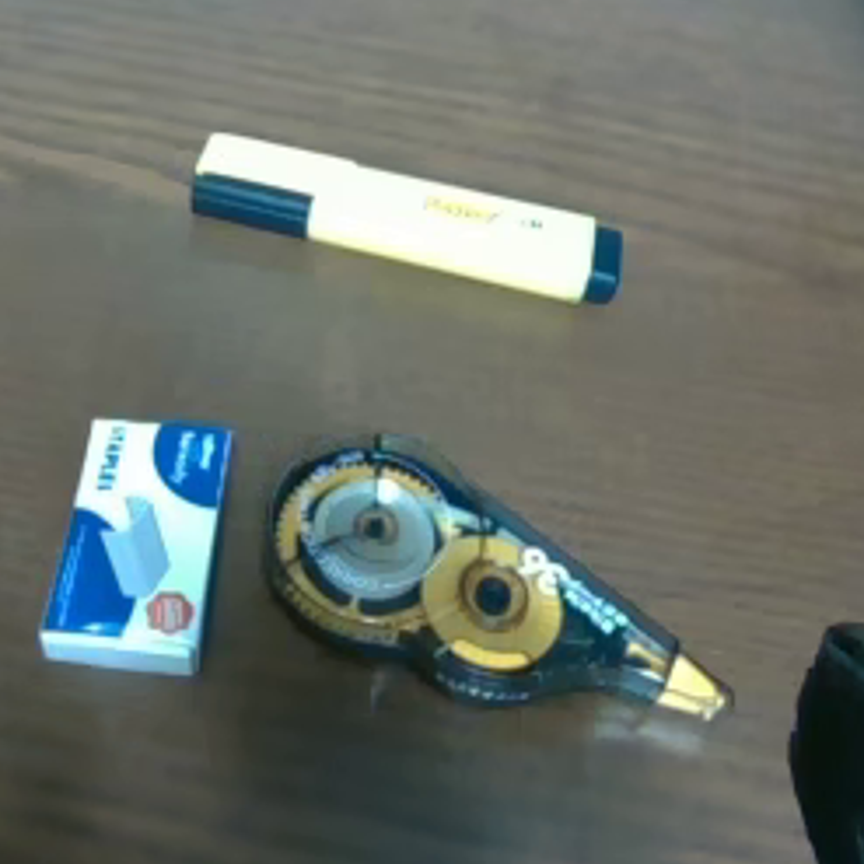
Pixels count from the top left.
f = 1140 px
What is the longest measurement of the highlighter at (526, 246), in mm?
Around 116 millimetres, longest side.
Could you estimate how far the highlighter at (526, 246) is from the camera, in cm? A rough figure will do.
Estimated at 30 centimetres.
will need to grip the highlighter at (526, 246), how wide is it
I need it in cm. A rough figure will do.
Just about 2 centimetres.
